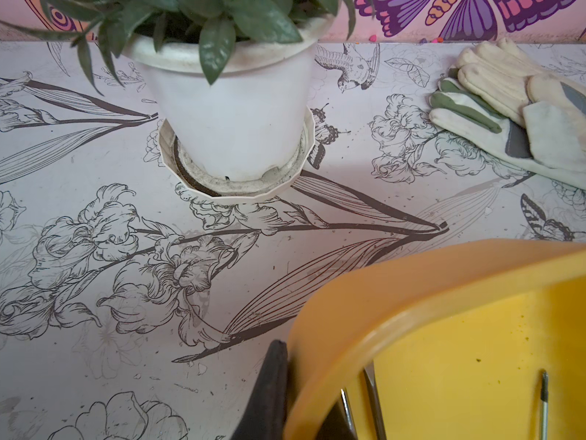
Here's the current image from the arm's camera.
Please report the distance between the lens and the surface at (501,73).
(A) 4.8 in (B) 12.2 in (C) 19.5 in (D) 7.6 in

B

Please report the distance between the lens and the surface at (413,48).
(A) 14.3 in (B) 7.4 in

A

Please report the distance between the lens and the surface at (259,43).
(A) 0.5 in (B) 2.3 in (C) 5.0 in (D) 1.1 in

C

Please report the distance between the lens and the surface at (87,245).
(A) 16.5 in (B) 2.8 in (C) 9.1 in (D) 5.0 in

C

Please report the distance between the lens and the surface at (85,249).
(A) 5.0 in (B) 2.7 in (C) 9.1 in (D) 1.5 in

C

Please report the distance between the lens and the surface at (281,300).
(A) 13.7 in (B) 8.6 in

B

